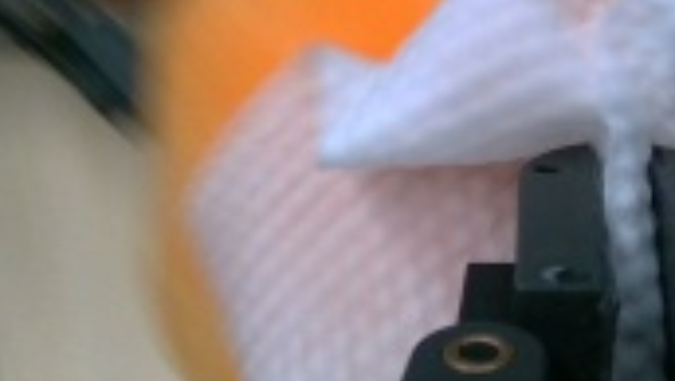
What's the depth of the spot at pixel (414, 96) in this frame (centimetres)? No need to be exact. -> 11 centimetres
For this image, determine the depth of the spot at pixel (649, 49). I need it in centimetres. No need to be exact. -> 11 centimetres
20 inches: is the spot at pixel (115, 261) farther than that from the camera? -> no
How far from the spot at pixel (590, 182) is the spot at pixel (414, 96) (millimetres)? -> 31 millimetres
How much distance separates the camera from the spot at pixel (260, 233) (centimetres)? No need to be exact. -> 13 centimetres
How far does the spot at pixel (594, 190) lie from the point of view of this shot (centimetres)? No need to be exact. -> 9 centimetres
